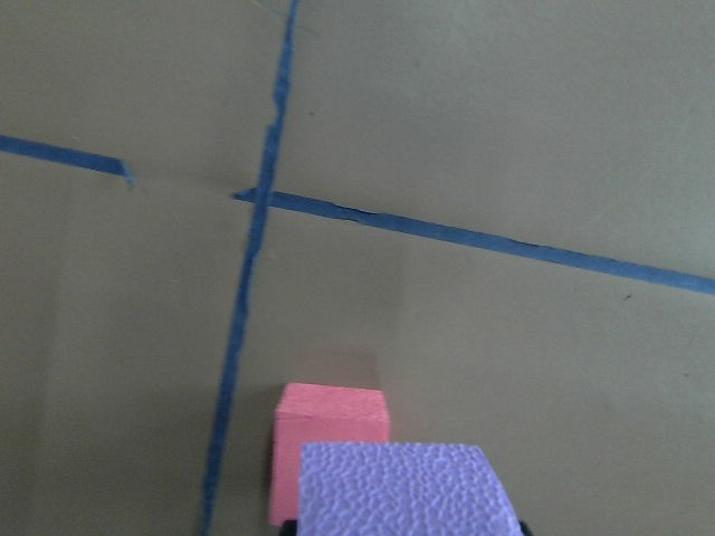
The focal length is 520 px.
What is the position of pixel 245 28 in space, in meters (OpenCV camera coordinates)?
(-0.071, -0.149, 0.323)

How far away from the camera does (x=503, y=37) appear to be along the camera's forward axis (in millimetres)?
325

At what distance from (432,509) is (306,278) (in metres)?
0.204

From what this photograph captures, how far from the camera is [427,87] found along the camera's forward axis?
326 mm

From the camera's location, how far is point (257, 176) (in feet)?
1.071

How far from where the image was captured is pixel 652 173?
0.330 meters

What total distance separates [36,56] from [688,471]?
1.631 ft

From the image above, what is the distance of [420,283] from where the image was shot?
331 mm

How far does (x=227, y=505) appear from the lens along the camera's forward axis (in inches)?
13.19

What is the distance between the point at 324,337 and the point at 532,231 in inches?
5.88

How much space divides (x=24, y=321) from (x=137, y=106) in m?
0.155

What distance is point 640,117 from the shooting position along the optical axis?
32.8 centimetres

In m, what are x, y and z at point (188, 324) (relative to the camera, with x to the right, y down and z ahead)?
(-0.109, 0.037, 0.330)

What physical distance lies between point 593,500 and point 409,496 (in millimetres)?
254

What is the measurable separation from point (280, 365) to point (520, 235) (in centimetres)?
17.5

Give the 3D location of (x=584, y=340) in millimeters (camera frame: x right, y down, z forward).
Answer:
(146, 48, 334)

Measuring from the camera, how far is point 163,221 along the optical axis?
1.072 feet

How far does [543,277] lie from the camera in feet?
1.089
